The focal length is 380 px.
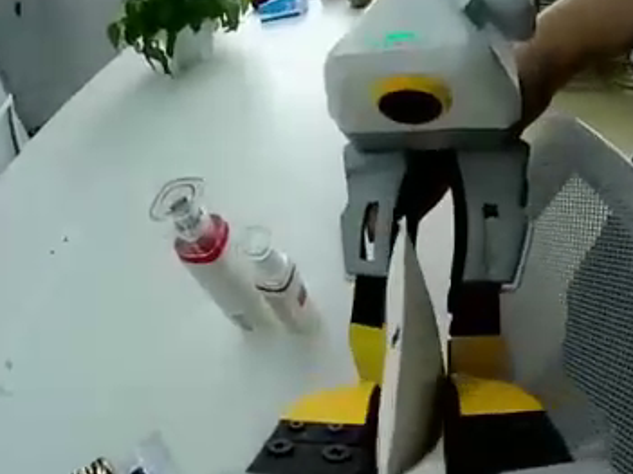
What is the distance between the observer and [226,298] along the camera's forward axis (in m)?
0.306

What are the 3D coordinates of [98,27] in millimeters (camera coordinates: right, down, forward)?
(-1766, -1509, 2245)

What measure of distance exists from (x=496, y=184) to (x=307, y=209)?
1.040 ft

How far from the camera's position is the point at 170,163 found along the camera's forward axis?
598 mm

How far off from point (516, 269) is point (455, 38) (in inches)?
3.81

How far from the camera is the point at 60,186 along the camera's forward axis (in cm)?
66.4

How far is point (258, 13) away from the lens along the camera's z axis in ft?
3.799

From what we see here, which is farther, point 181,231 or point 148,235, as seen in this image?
point 148,235

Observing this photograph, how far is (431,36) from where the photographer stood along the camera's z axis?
0.105 meters

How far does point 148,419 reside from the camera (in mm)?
321

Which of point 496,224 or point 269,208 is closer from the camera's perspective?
point 496,224

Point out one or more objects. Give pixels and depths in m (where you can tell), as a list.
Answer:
- red-filled bottle (202,258): 0.268 m
- white table (55,316)
- tube (410,325)
- small white bottle (275,285): 0.282 m
- grey mesh chair (632,370)
- potted plant (181,0): 0.735 m

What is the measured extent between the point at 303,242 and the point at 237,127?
304mm

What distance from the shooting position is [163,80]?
2.948ft

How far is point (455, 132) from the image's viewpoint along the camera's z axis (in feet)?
0.457

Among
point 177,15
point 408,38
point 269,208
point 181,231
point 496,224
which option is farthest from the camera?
point 177,15

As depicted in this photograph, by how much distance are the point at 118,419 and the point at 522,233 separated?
39.7 cm

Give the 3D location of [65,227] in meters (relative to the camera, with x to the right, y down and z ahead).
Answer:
(-0.442, -0.005, 0.560)
